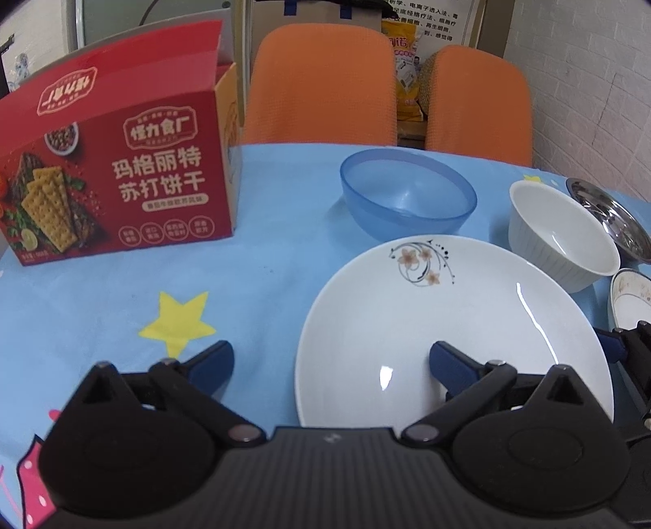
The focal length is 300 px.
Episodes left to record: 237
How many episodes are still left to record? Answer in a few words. 237 episodes
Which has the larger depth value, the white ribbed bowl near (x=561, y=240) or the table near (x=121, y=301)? Probably the white ribbed bowl.
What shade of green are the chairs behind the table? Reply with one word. Orange
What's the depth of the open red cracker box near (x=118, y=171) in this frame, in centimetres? The camera is 14.8 cm from the open red cracker box near (x=118, y=171).
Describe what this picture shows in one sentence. A black gripper is in front of a table with a light blue covering, which holds a large plate, several bowls and a food box, with two chairs behind it.
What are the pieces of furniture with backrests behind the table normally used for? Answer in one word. Sitting
